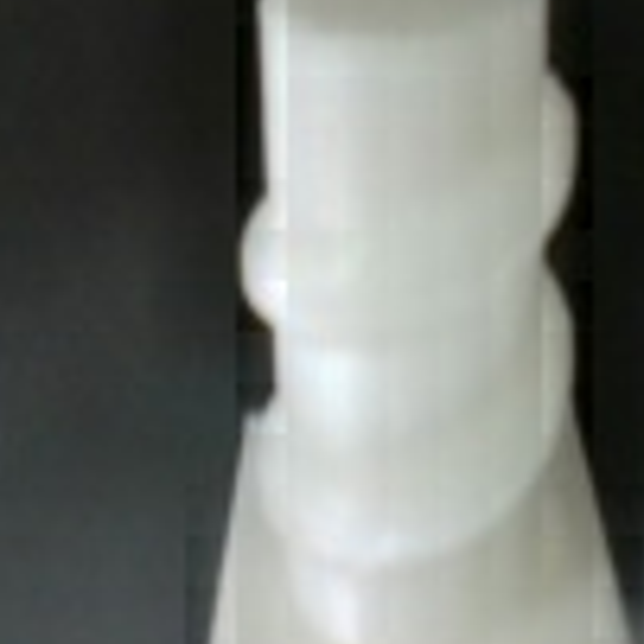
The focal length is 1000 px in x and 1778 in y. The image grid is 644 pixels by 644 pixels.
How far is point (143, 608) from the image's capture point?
114 mm

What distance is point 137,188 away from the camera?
10.4cm

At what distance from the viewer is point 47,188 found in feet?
0.347

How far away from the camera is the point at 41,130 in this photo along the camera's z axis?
0.104 m

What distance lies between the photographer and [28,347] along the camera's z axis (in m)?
0.110

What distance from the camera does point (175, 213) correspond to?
104mm

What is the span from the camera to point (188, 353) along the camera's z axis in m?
0.107

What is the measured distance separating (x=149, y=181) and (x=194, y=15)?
0.011 metres

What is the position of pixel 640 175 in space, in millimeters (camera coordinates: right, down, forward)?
(33, -8, 103)

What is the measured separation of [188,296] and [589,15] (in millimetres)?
44

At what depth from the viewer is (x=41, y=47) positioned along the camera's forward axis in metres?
0.103

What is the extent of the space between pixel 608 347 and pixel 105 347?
5.4 centimetres

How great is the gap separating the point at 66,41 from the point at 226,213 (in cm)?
1.9

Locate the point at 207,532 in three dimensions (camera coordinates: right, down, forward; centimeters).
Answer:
(-1.3, 1.3, 11.1)

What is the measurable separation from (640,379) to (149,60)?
5.5 cm

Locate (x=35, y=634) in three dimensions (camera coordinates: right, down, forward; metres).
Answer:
(-0.033, 0.020, 0.117)

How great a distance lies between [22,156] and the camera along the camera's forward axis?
4.15 inches
